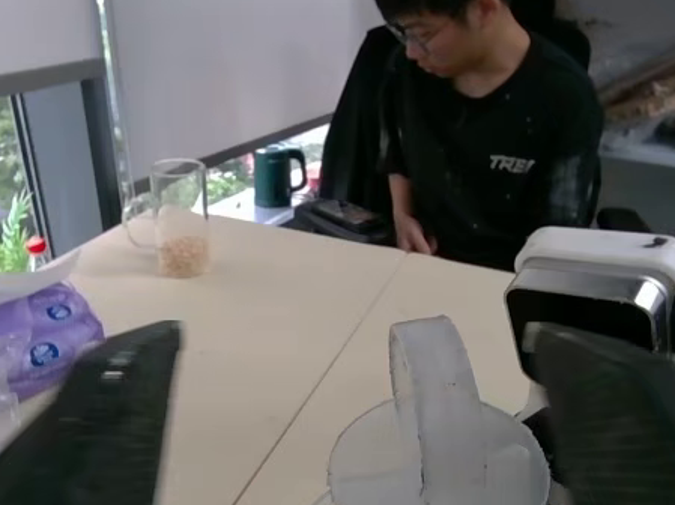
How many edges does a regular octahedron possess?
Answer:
A regular octahedron possesses twelve edges.
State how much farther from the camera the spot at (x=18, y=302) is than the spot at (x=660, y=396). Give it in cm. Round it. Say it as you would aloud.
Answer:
Thirty-six centimetres
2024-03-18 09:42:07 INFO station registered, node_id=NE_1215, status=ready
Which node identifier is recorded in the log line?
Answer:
The recorded node identifier is NE_1215.
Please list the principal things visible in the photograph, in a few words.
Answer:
Seated person, table, glass pitcher, mug, purple package, window blinds
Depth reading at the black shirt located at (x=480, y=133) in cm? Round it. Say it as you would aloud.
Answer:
One hundred three centimetres
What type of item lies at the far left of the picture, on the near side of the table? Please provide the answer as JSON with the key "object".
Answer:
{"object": "purple plastic package"}
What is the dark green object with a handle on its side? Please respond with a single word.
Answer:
Mug
